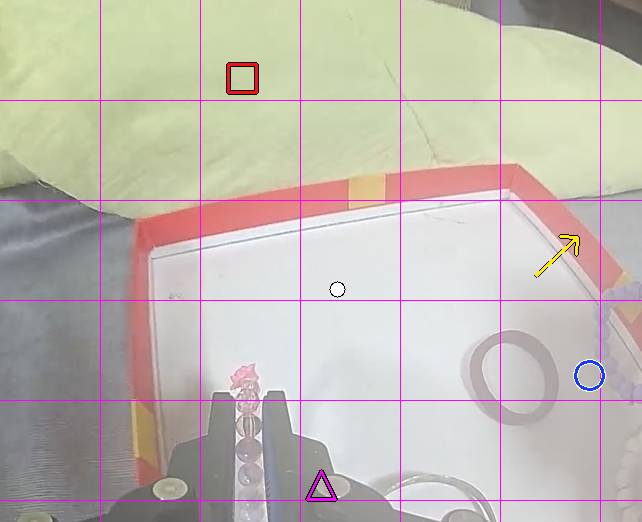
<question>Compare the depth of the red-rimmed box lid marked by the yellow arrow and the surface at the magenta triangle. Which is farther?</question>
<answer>red-rimmed box lid marked by the yellow arrow</answer>
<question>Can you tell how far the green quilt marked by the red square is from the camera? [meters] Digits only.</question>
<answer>0.233</answer>
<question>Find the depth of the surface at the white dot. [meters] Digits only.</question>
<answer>0.232</answer>
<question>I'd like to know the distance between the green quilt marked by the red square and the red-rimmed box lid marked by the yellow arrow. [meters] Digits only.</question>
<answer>0.230</answer>
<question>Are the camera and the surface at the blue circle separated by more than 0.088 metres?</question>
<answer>yes</answer>
